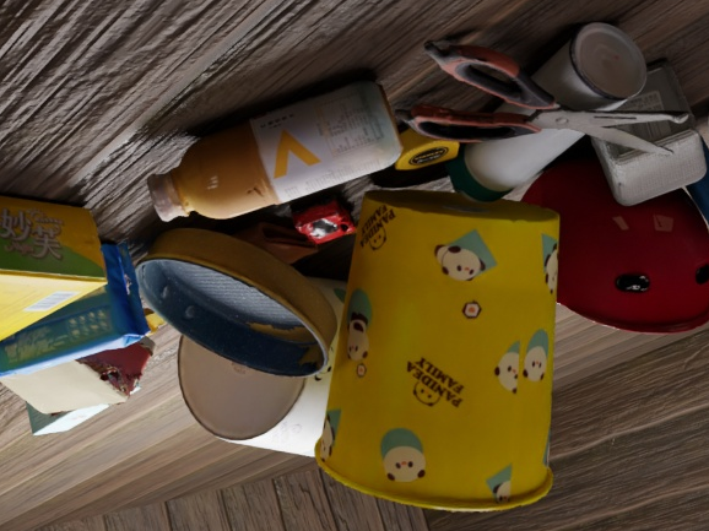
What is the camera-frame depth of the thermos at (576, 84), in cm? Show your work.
Edges: (467, 196), (632, 38)
Physical size across the view ≈ 19.2 cm
Size in pixels = √((632 − 467)² + (196 − 38)²) = 228 px
Focal length ≈ 1130 px
Distance = focal length × physical size ÷ size in pixels = 1130 × 19.2 ÷ 228 = 95.2 cm
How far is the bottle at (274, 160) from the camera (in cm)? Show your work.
Edges: (153, 200), (393, 116)
Physical size across the view ≈ 19.0 cm
Size in pixels = √((393 − 153)² + (200 − 116)²) = 254 px
Distance = focal length × physical size ÷ size in pixels = 1130 × 19.0 ÷ 254 = 84.5 cm
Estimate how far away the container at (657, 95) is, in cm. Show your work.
Edges: (650, 66), (696, 182)
Physical size across the view ≈ 11.4 cm
Size in pixels = √((696 − 650)² + (182 − 66)²) = 125 px
Distance = focal length × physical size ÷ size in pixels = 1130 × 11.4 ÷ 125 = 103.1 cm
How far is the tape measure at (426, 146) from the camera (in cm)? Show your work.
Edges: (401, 149), (459, 149)
Physical size across the view ≈ 5.0 cm
Size in pixels = 459 − 401 = 58 px
Distance = focal length × physical size ÷ size in pixels = 1130 × 5.0 ÷ 58 = 97.4 cm
